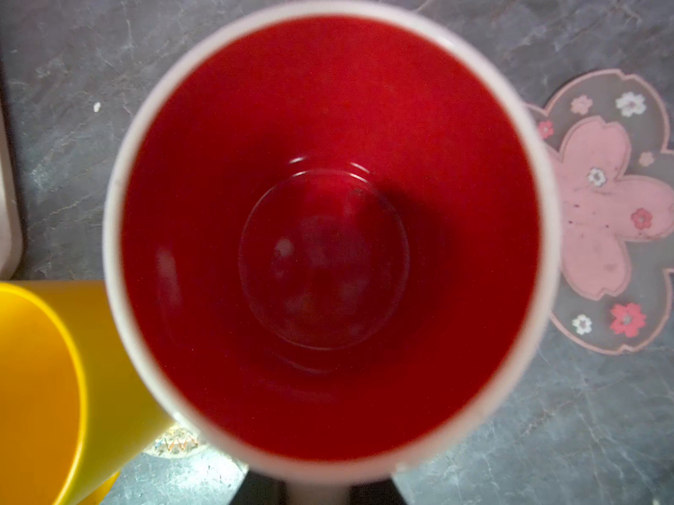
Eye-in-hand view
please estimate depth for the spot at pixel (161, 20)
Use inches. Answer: The camera is 8.1 inches from the spot at pixel (161, 20).
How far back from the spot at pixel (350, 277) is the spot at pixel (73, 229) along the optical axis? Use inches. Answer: The spot at pixel (73, 229) is 2.8 inches farther back.
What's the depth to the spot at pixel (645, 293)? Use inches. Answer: About 7.0 inches.
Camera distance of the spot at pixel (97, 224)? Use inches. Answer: Looks like 7.7 inches.
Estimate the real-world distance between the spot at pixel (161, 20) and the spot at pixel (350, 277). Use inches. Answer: Estimated: 9.6 inches.
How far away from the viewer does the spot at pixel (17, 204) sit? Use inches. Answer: Somewhere near 7.8 inches.
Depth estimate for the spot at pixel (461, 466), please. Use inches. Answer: I'd estimate 6.9 inches.
